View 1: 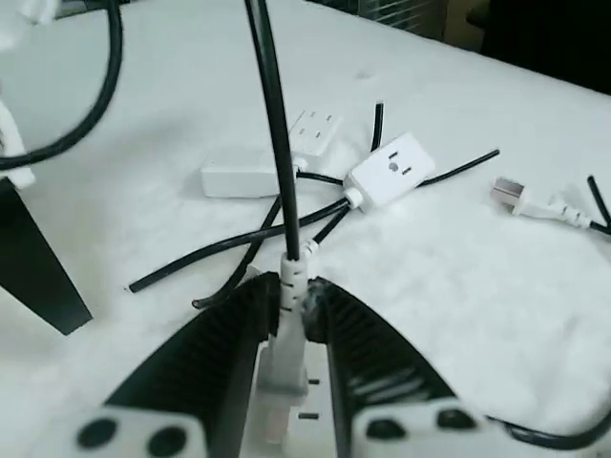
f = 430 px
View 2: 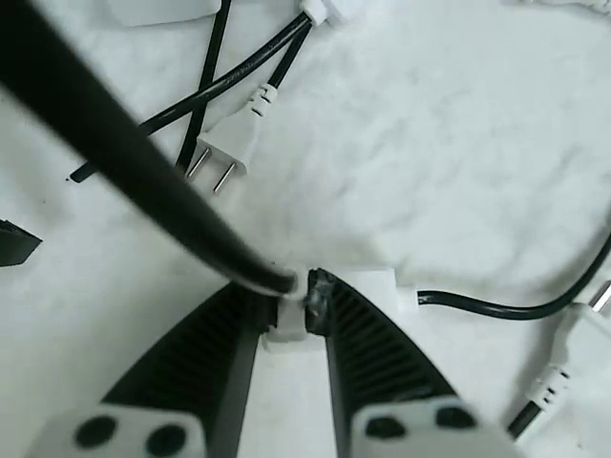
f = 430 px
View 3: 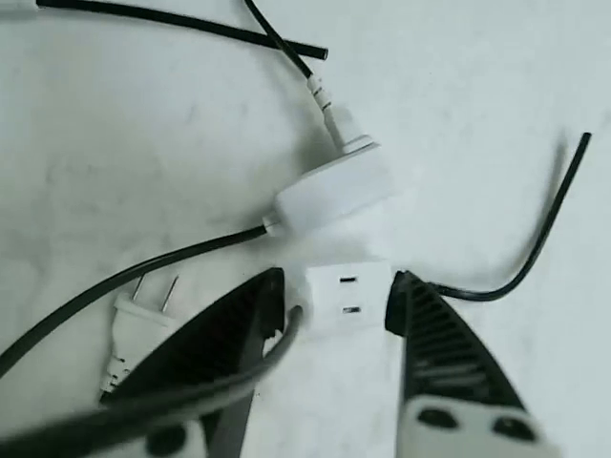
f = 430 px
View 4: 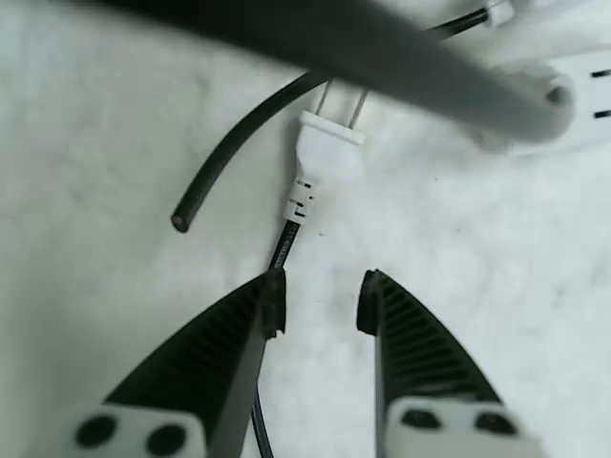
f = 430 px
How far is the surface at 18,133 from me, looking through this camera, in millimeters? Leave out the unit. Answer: 163
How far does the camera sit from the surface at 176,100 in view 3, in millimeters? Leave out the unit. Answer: 193
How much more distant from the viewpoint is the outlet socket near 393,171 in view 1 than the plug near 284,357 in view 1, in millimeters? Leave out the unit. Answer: 123
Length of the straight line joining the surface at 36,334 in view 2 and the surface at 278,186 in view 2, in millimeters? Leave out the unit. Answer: 115
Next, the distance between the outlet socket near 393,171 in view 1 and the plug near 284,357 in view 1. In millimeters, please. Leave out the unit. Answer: 155
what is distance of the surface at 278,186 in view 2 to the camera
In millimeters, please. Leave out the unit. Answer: 185
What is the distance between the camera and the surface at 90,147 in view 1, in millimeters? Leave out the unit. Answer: 295
